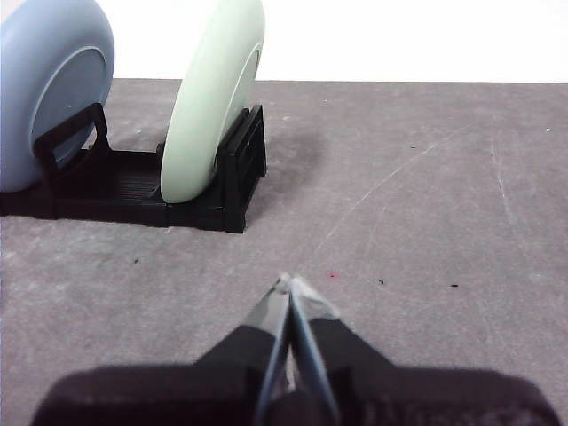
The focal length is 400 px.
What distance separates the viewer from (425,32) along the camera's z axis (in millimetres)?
672

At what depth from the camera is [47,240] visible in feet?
1.153

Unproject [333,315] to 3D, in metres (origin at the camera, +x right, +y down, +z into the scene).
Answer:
(0.011, 0.027, 0.103)

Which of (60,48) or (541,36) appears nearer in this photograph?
(60,48)

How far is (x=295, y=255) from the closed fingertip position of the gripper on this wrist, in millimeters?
197

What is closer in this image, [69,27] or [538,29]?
[69,27]

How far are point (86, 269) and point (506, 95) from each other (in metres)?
0.648

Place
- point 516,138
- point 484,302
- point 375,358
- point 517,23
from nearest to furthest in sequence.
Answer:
point 375,358, point 484,302, point 516,138, point 517,23

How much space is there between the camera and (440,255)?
32.6cm

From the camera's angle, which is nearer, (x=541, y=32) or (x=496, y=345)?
(x=496, y=345)

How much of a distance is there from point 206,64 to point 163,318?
0.571 feet

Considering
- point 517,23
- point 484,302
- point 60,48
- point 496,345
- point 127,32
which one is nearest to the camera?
point 496,345

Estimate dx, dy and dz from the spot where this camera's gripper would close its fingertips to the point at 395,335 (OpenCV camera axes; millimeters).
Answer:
(68, 54, 128)

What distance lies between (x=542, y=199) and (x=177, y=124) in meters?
0.347

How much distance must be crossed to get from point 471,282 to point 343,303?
9.9cm

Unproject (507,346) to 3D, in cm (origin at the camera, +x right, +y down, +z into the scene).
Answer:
(13.6, 8.5, 25.2)

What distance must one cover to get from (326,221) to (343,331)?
27.6 centimetres

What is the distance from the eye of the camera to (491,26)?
655 mm

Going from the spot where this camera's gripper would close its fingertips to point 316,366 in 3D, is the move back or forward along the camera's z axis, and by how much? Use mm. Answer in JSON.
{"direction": "back", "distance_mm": 51}

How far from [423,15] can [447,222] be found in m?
0.451

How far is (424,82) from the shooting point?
715 millimetres

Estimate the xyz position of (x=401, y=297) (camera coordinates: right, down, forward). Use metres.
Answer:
(0.080, 0.062, 0.289)

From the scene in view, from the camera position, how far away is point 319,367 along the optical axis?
3.17 inches

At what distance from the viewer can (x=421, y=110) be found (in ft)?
1.959

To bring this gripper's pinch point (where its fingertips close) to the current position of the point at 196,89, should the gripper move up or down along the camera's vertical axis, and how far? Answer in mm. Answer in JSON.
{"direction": "up", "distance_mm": 107}

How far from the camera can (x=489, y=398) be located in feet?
0.176

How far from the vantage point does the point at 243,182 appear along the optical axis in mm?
361
